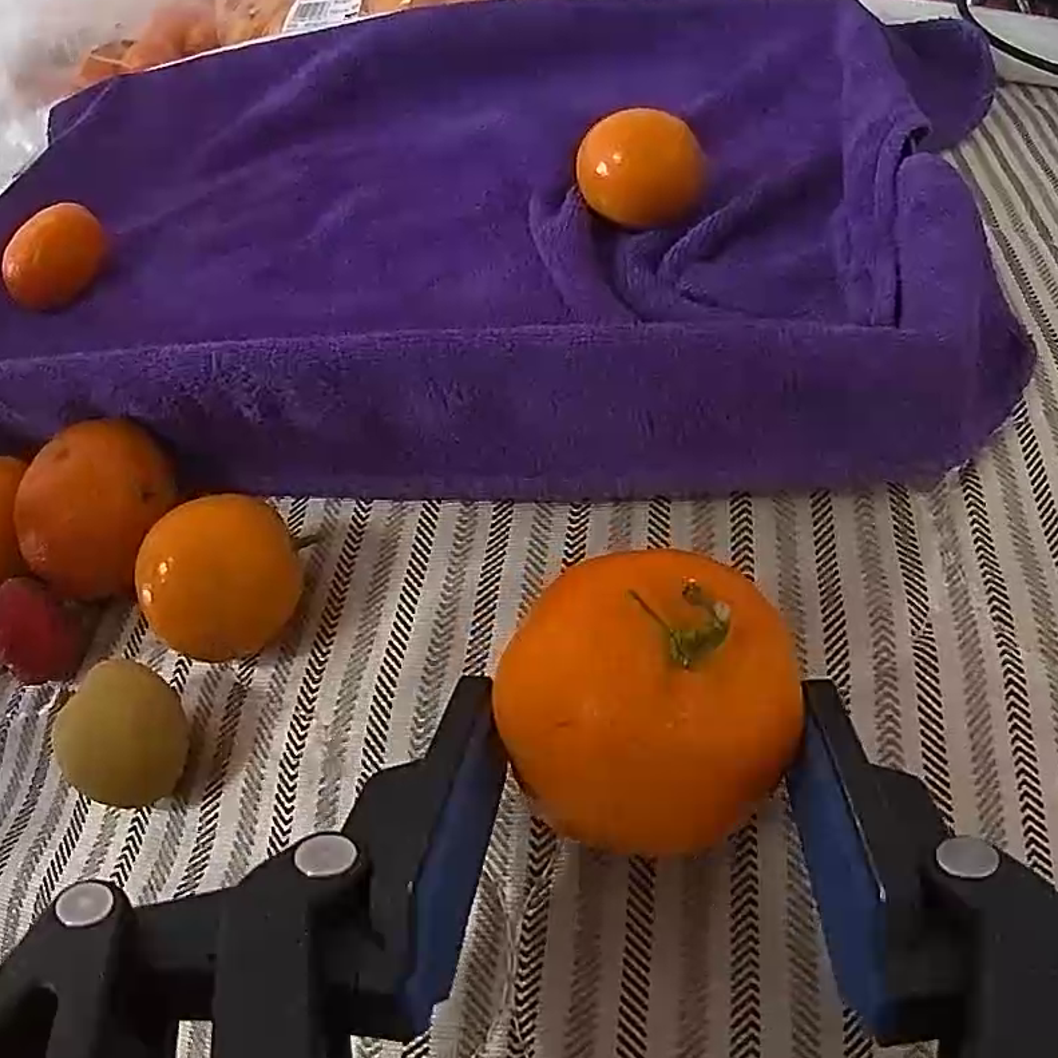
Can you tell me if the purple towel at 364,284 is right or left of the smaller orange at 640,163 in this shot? Left
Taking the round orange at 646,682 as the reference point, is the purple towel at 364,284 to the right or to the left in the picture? Left
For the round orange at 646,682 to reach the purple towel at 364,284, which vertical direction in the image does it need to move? Up
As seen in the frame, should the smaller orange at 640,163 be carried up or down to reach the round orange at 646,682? Down
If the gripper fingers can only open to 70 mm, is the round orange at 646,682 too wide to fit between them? No
